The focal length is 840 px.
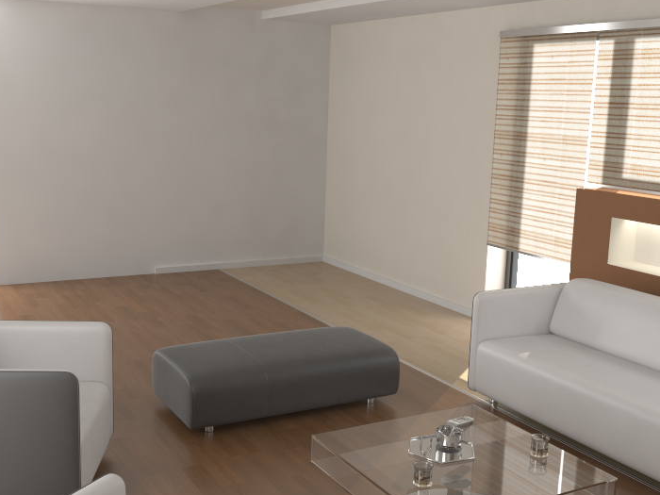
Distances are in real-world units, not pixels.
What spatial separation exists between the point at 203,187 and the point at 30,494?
5.22 metres

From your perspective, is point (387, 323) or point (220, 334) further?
point (387, 323)

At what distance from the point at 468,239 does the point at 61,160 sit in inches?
147

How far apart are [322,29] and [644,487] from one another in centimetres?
606

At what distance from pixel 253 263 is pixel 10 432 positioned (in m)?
5.46

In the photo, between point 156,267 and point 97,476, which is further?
point 156,267

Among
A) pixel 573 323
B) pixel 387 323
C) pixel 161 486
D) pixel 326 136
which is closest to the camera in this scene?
pixel 161 486

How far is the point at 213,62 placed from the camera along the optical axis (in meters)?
8.17

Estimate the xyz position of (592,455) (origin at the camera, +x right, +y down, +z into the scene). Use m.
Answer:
(1.34, 1.06, 4.26)

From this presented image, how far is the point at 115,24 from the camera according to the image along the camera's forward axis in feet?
25.1

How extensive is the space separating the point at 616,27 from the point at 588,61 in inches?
12.3

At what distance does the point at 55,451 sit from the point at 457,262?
4.41 m

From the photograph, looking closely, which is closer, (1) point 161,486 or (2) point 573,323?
(1) point 161,486

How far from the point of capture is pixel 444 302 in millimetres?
7269

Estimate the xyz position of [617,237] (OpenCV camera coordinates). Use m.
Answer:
(1.91, -0.07, 5.55)

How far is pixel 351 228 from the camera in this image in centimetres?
861

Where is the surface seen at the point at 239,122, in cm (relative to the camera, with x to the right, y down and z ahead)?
(-92, -126, 841)

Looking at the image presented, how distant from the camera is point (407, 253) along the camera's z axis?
775 centimetres

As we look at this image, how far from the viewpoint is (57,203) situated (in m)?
7.66

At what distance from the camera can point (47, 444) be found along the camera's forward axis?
3.33 meters

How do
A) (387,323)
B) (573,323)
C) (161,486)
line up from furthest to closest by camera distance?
1. (387,323)
2. (573,323)
3. (161,486)

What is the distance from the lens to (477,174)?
681 cm

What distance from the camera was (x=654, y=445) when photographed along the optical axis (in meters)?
3.83
